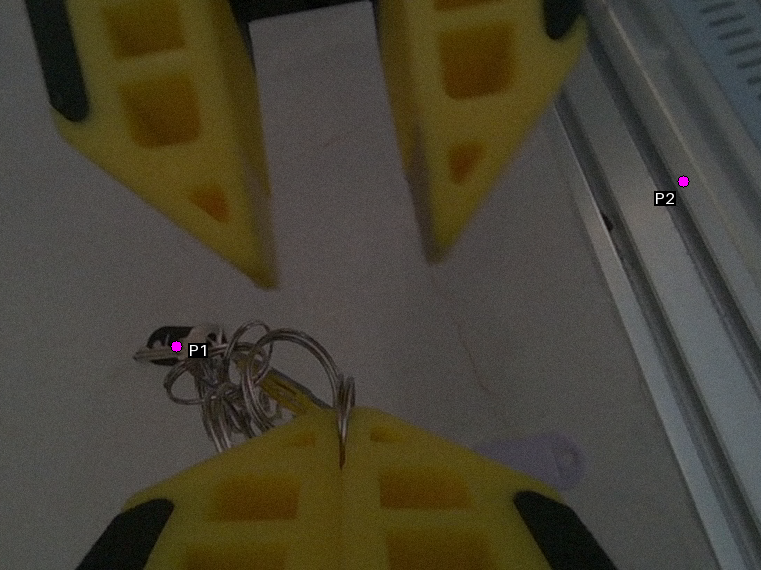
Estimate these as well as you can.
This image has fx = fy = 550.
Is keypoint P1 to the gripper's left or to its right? left
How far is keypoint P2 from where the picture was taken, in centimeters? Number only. 26.5
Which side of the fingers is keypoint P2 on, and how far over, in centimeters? right 16.7
